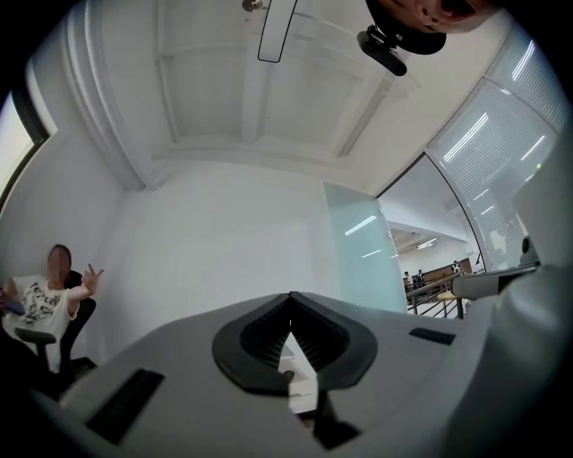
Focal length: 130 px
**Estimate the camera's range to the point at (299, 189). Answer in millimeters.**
Roughly 1493 millimeters

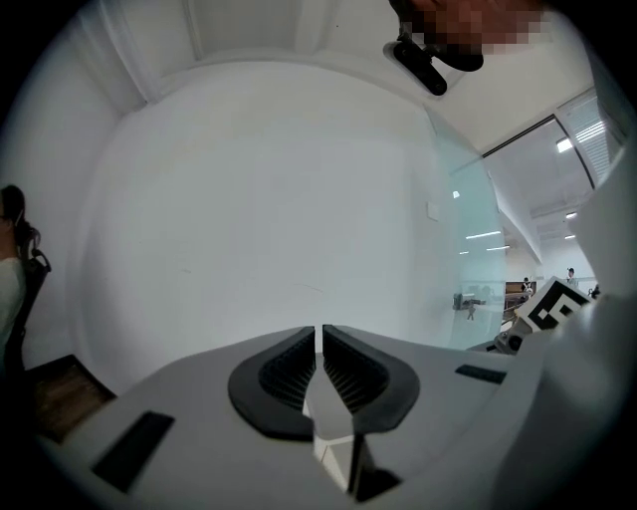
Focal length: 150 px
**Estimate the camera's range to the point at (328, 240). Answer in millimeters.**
Roughly 545 millimeters

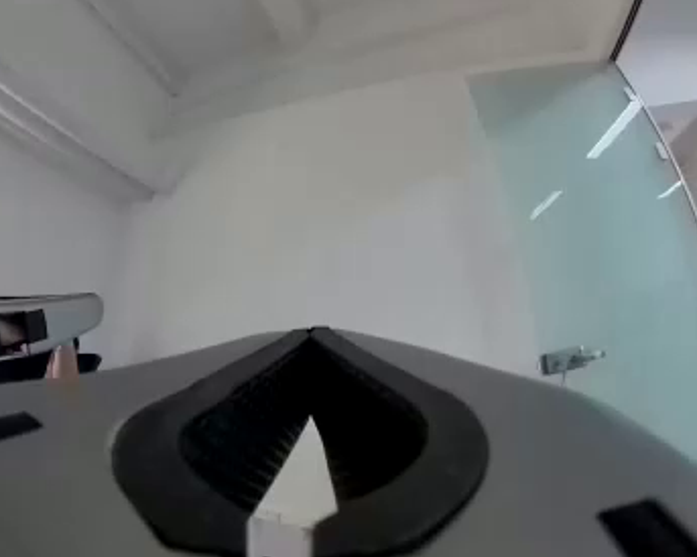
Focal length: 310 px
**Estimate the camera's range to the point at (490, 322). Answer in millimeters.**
Roughly 1246 millimeters

